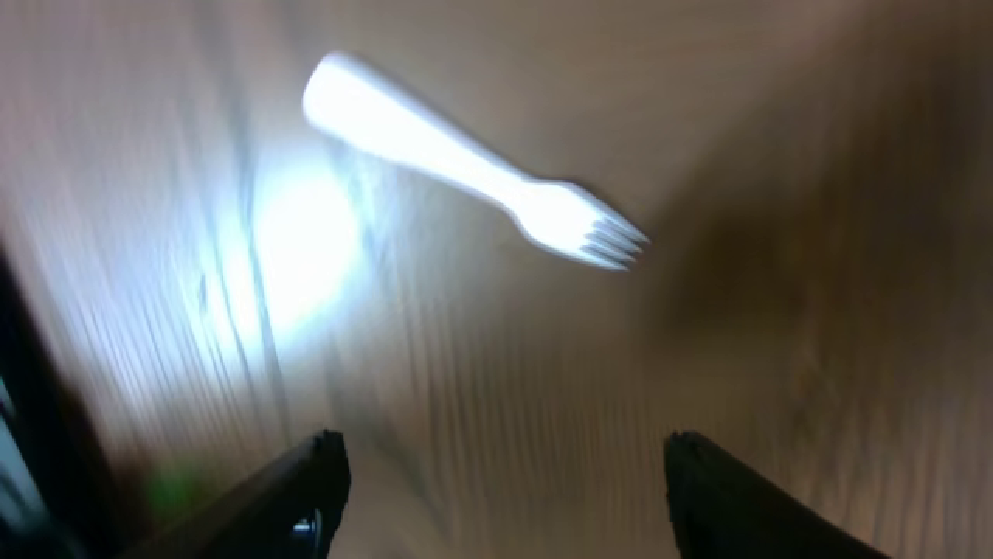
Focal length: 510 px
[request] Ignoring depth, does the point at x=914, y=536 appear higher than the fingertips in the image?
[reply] no
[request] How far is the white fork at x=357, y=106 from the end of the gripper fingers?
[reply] 18.3 centimeters
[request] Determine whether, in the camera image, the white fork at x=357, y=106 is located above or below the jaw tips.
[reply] above
